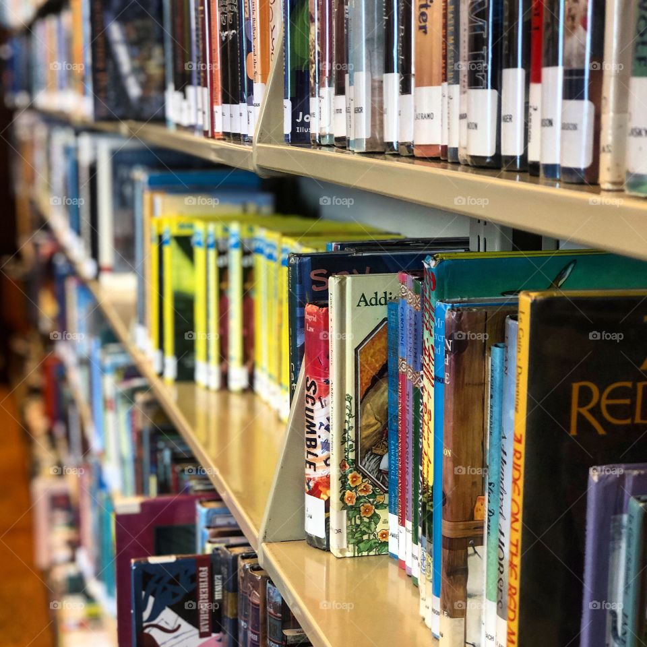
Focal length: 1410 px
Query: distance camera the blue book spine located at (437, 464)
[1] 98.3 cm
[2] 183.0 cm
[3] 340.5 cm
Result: [1]
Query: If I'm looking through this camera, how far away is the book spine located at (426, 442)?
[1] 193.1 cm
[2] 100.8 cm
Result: [2]
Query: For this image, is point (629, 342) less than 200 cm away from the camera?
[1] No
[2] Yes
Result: [2]
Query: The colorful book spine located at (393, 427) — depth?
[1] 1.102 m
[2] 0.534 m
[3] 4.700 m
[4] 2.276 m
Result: [1]
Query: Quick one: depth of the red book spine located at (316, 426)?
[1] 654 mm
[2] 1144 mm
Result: [2]
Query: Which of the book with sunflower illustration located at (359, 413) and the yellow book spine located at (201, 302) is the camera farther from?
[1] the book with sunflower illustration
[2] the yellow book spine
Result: [2]
